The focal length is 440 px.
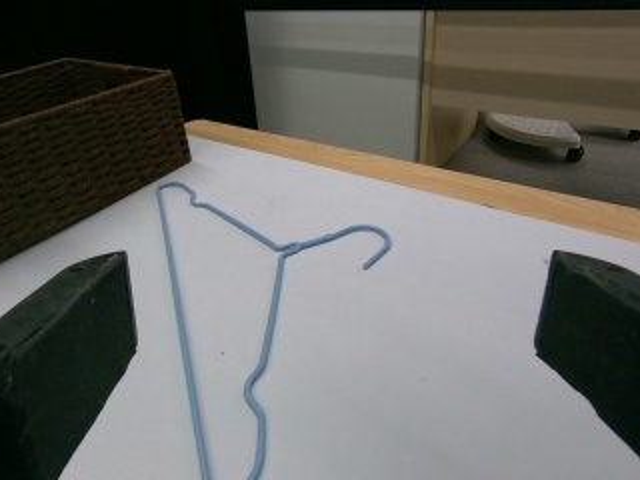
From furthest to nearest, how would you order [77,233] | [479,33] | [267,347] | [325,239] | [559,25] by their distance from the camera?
[479,33] → [559,25] → [77,233] → [325,239] → [267,347]

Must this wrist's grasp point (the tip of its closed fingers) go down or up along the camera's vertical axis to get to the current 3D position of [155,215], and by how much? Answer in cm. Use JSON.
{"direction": "up", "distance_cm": 3.4}

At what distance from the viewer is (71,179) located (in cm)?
44.8

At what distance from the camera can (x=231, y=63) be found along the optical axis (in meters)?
1.53

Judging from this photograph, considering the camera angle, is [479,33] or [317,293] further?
[479,33]

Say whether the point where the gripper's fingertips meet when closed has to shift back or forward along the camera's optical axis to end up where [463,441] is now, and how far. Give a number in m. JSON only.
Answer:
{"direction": "forward", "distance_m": 0.131}

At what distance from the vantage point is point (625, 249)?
37.0 cm

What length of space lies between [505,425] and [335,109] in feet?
4.94

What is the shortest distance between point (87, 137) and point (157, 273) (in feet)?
0.61

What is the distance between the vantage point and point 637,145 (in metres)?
1.76

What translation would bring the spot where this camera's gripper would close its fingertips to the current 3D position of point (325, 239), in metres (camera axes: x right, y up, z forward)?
(0.002, 0.007, 0.296)

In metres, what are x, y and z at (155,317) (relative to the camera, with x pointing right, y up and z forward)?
(-0.132, -0.062, 0.341)

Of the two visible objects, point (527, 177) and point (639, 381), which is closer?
point (639, 381)

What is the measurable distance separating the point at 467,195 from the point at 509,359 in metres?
0.24

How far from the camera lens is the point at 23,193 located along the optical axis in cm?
41.4

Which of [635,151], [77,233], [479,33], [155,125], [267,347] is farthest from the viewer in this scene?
[635,151]

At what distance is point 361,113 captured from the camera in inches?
62.64

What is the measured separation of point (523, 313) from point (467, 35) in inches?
48.53

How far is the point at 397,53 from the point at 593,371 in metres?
1.50

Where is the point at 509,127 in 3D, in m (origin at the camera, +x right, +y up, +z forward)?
(0.743, 0.447, 1.756)

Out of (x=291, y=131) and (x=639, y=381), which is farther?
(x=291, y=131)

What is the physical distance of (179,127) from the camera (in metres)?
0.55

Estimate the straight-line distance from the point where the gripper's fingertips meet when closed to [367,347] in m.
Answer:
0.20

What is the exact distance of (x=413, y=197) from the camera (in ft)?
1.52

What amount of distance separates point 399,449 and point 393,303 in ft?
0.38

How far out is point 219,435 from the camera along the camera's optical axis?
256mm

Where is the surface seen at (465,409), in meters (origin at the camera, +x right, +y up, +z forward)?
(0.085, -0.100, 0.261)
